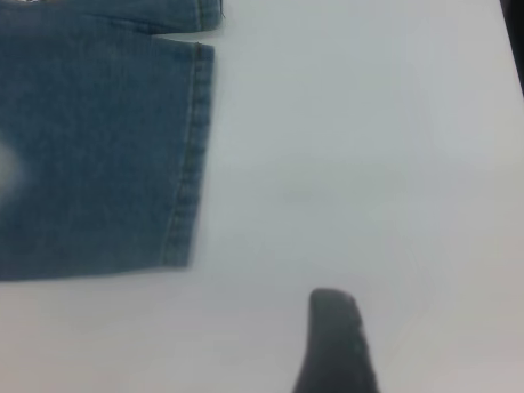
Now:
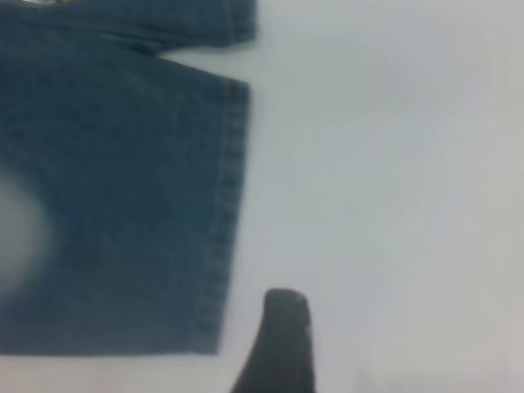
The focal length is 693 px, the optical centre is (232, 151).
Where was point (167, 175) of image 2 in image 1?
[137, 127]
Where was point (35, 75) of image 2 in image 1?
[20, 48]
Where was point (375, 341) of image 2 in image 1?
[333, 261]
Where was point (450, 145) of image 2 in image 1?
[396, 104]
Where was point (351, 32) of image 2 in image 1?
[305, 21]
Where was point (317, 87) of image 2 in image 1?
[276, 61]
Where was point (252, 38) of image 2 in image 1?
[216, 24]
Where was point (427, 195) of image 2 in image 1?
[378, 142]
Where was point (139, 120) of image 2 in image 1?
[113, 84]
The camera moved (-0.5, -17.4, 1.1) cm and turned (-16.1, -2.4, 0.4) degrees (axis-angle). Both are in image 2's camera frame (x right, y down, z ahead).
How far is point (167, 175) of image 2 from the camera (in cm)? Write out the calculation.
In image 1: (137, 127)
Lens distortion: small
Corrected for the turn = (137, 127) rotated by (16.1, 2.4, -0.4) degrees = (162, -74)
Shift in y = -74 − 175 = -249 px
Pixels from centre = -74 − 151 = -225 px
Depth = (focal length × move down − pixels from centre × move ahead) ÷ shift = (693 × (-17.4) − (-225) × 1.1) ÷ (-249) = (-12058.2 − (-247.5)) ÷ (-249) = -11810.7 ÷ (-249) = 47.4 cm
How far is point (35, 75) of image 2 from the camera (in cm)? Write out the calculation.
In image 1: (20, 48)
Lens distortion: small
Corrected for the turn = (20, 48) rotated by (16.1, 2.4, -0.4) degrees = (33, -161)
Shift in y = -161 − 75 = -236 px
Pixels from centre = -161 − 151 = -312 px
Depth = (focal length × move down − pixels from centre × move ahead) ÷ shift = (693 × (-17.4) − (-312) × 1.1) ÷ (-236) = (-12058.2 − (-343.2)) ÷ (-236) = -11715 ÷ (-236) = 49.6 cm
